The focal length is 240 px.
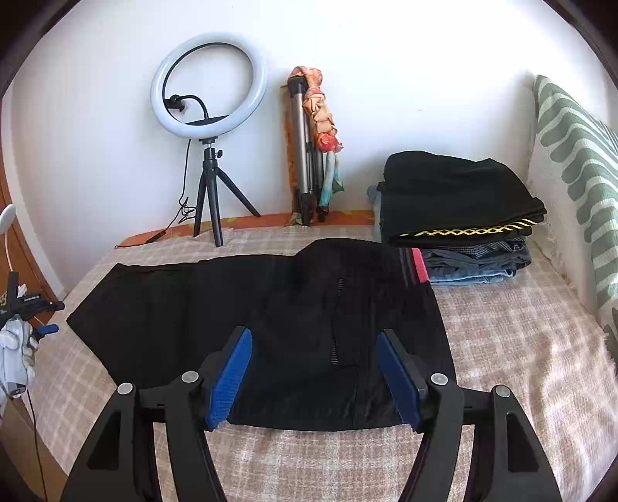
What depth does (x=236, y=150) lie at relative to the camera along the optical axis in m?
0.470

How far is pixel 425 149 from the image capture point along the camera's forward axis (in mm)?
427

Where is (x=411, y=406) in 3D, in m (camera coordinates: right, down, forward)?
(0.034, 0.047, 0.065)

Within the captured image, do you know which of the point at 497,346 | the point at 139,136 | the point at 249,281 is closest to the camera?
the point at 497,346

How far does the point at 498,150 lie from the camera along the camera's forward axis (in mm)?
382

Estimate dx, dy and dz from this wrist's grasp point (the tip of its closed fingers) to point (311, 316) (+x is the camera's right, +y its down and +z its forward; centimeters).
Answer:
(-0.1, 2.3, 15.3)

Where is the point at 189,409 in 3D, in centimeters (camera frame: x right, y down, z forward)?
(-3.6, 4.3, 5.5)

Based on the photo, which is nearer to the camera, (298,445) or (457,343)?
(298,445)

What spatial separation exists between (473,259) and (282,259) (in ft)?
0.904

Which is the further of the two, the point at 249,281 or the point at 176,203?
the point at 176,203

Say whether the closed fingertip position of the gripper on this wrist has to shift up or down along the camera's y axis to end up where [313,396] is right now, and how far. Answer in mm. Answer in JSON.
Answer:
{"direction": "down", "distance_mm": 78}

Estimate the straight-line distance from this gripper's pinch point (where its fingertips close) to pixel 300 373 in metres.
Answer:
0.115

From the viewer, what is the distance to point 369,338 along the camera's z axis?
0.237 meters

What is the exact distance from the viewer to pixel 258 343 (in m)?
0.258

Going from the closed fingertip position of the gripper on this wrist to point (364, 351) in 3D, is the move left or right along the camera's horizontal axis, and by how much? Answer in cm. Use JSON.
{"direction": "right", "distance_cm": 5.3}

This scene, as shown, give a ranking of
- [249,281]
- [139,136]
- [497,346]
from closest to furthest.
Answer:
[497,346], [249,281], [139,136]

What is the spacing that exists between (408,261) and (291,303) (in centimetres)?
15.4

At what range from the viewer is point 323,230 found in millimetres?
458

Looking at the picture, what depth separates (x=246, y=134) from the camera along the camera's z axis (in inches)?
17.59

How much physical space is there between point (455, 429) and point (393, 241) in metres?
0.274

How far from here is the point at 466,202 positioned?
28.2 cm

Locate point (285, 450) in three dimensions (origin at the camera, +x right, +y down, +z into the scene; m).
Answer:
(-0.023, 0.158, 0.160)

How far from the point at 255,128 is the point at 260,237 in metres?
0.242

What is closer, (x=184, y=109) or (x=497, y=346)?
(x=497, y=346)

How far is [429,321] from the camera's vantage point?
0.711 feet

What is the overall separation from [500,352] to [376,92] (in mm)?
490

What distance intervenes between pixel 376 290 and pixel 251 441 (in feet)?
0.685
